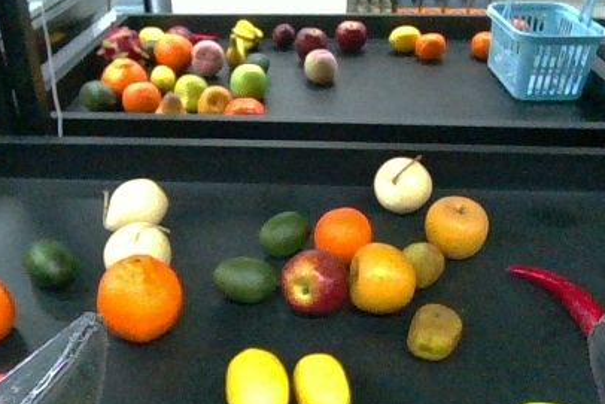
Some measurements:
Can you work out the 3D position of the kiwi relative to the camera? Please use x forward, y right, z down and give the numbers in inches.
(25.7, 6.0, 5.4)
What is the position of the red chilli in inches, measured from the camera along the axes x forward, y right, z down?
(29.1, 13.0, 4.3)
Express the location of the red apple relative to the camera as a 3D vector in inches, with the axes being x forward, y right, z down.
(27.5, 0.9, 3.5)
